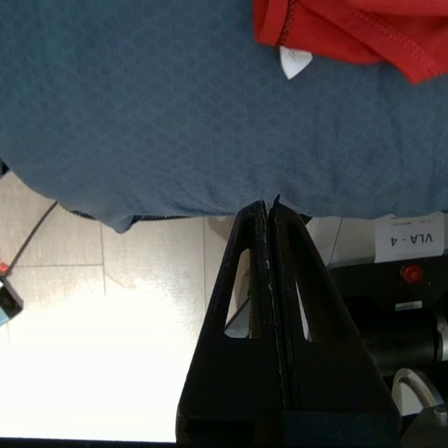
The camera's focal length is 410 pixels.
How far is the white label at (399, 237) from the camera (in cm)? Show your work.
Real span ≈ 9.9 cm
Endpoints: (375, 240), (444, 234)
Apparent span = sqrt((444 - 375)^2 + (240 - 234)^2) = 69 px
Depth = focal length * real span / apparent span = 410 * 9.9 / 69 = 58.8 cm
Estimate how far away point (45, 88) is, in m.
0.220
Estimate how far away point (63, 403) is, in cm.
88.3
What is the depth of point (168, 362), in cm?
86.4
